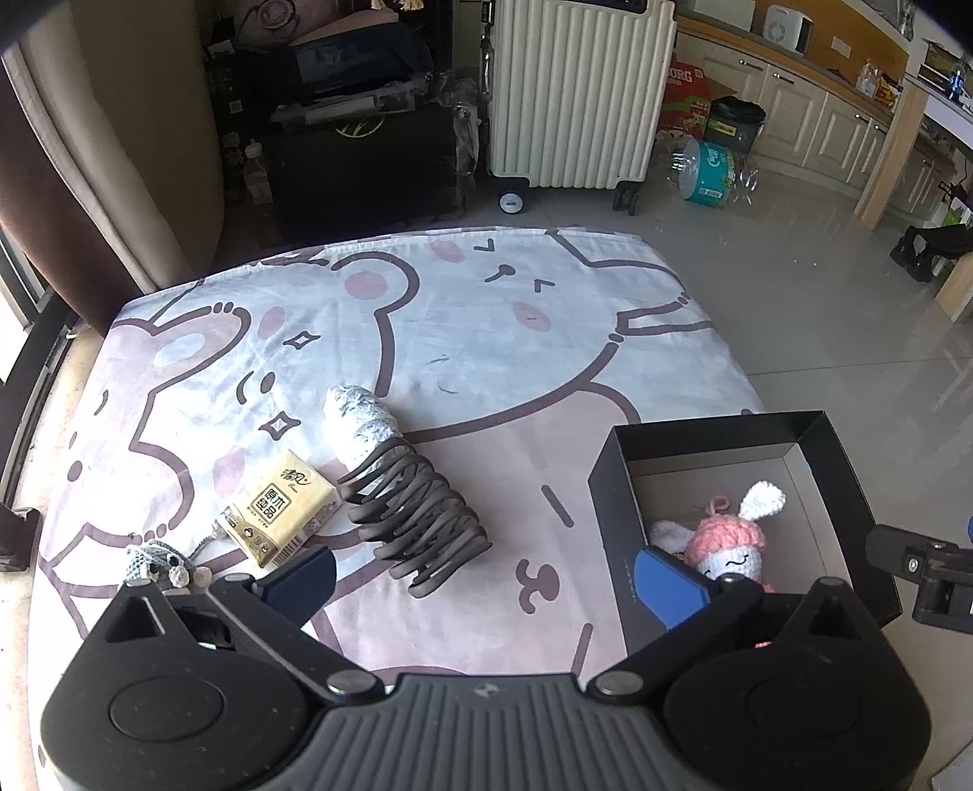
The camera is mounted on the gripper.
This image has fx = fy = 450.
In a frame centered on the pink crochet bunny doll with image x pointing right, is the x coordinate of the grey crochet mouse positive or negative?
Negative.

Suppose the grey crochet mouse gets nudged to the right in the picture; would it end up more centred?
Yes.

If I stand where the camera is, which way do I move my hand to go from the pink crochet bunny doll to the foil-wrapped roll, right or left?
Left.

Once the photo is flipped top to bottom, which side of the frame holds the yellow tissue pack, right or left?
Left.

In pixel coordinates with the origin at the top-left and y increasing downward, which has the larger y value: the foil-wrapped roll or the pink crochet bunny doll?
The pink crochet bunny doll.

